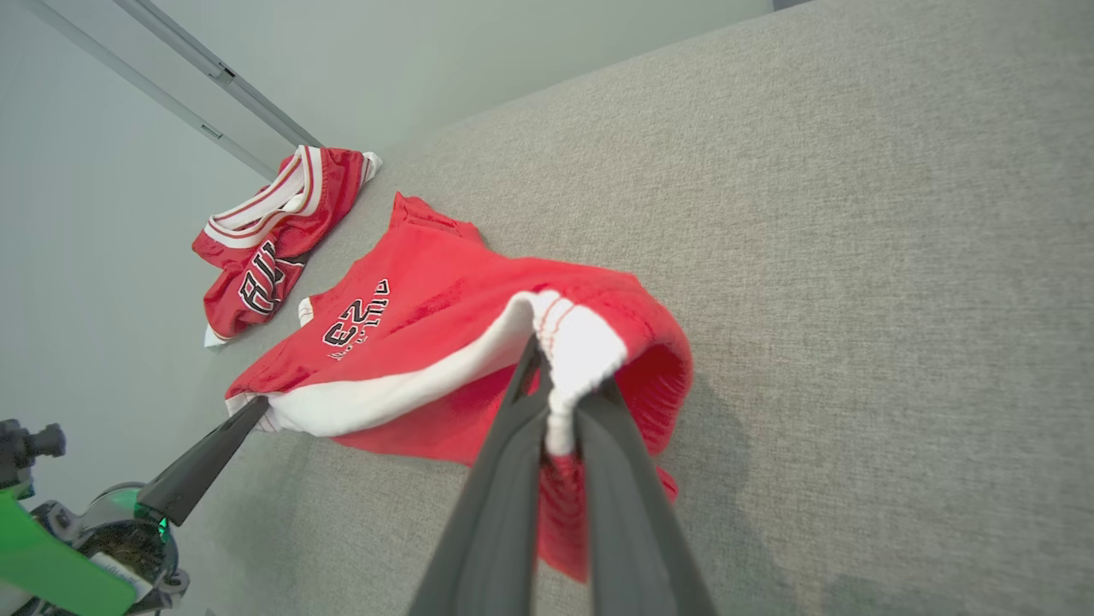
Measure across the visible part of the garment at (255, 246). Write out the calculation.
True span: about 21.3 cm
Opposite edges: (206, 315), (327, 148)
Apparent span = sqrt((327 - 206)^2 + (315 - 148)^2) = 206 px
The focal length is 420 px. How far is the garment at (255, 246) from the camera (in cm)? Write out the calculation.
Distance from the camera = focal length * true span / apparent span = 420 * 21.3 / 206 = 43.4 cm
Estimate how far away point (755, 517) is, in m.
0.139
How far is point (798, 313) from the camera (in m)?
0.160
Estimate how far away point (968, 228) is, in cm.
14.4
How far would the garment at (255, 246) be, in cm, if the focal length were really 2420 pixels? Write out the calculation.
Distance from the camera = focal length * true span / apparent span = 2420 * 21.3 / 206 = 250.2 cm
